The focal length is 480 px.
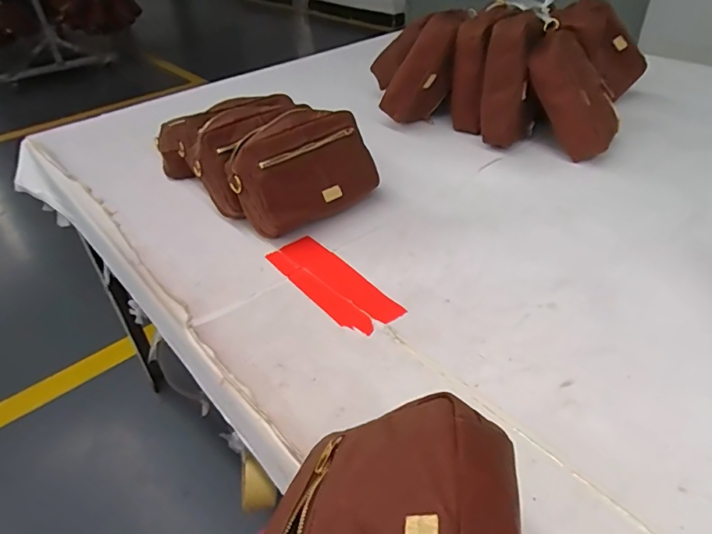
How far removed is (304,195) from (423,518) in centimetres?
45.4

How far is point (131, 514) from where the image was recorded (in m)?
1.436

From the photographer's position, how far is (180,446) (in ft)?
4.754

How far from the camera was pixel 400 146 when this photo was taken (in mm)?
798

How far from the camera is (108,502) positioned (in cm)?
142.2

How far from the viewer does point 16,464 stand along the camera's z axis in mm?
1390

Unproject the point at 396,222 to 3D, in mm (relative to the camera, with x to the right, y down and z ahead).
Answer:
(54, -59, 641)

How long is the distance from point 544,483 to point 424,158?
0.540 m

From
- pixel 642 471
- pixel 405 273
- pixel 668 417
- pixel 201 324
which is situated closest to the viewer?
pixel 642 471

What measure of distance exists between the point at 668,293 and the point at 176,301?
54.8 centimetres

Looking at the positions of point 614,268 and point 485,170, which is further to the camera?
point 485,170

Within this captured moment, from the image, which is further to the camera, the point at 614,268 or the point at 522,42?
the point at 522,42

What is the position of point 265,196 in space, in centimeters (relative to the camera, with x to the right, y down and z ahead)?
(-11.1, -8.6, 58.1)

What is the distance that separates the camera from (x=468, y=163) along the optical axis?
2.574ft

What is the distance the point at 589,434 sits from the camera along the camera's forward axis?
39.5 centimetres

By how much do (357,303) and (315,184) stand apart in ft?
0.592

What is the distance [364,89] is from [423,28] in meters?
0.585

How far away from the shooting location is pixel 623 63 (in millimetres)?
901

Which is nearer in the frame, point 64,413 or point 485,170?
point 485,170

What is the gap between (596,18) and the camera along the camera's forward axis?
31.50 inches

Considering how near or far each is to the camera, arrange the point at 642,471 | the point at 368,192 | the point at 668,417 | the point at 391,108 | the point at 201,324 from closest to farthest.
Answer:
the point at 642,471
the point at 668,417
the point at 201,324
the point at 368,192
the point at 391,108

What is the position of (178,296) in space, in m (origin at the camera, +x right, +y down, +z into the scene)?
(-0.206, 0.034, 0.551)

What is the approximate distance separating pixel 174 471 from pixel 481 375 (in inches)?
51.91
